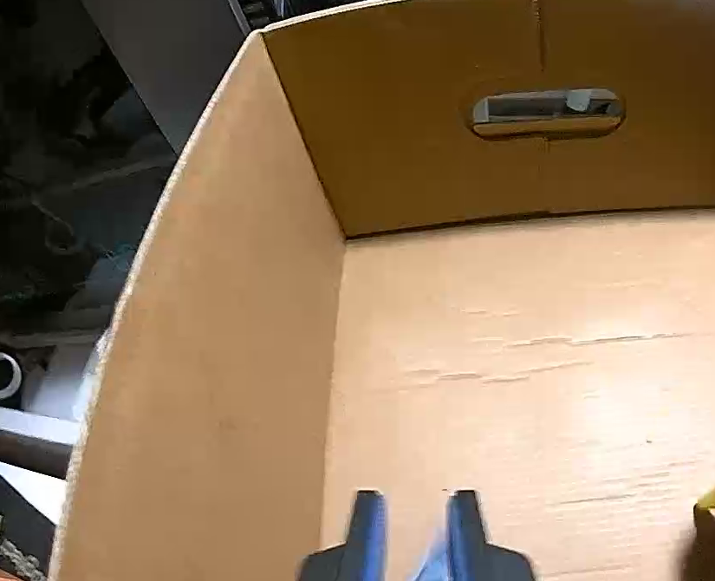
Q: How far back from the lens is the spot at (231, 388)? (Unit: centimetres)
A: 18
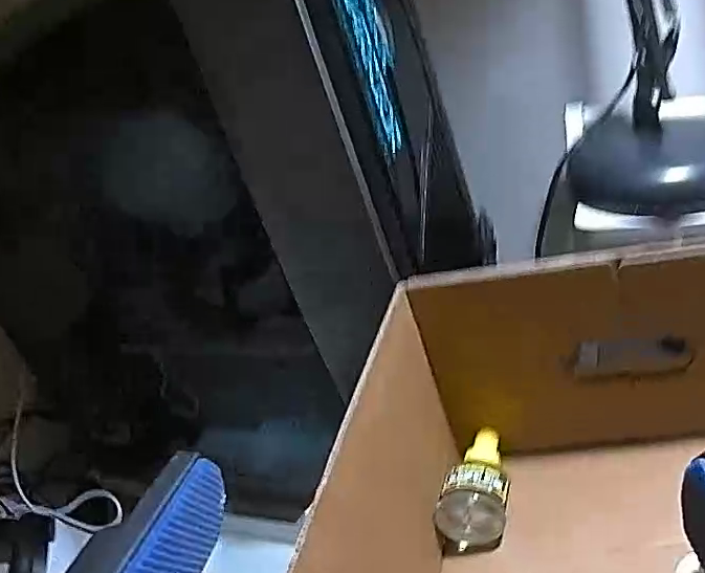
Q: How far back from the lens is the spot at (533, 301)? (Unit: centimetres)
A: 38
